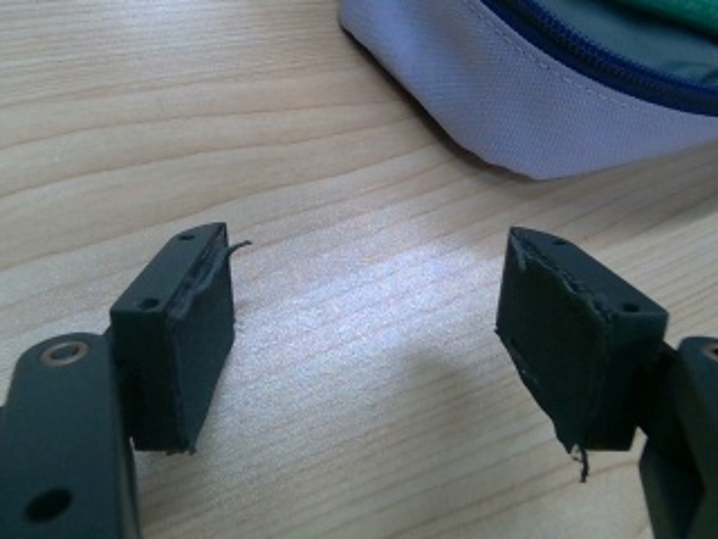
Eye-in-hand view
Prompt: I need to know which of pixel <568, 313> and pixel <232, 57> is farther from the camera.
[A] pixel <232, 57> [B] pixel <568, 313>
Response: A

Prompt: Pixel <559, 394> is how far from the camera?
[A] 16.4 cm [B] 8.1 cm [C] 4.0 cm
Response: B

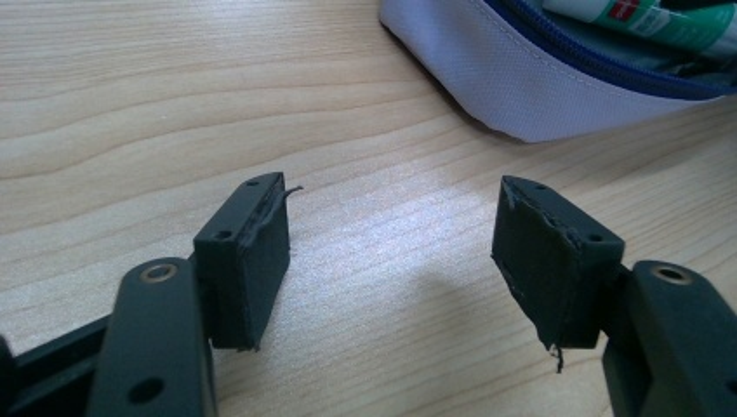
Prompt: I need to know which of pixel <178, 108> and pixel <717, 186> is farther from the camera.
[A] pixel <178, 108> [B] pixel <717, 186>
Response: B

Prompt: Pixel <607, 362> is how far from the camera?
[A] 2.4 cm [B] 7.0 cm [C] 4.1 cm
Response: B

